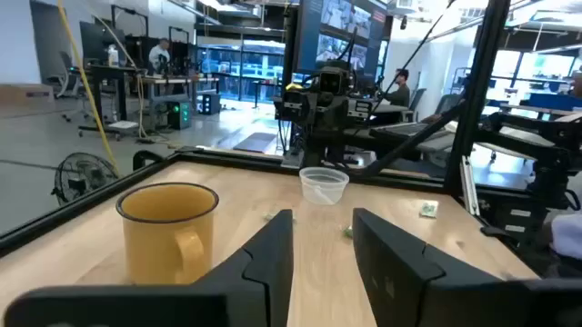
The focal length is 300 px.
fingers to the mug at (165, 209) how far
I need it in cm. Number only.
34.2
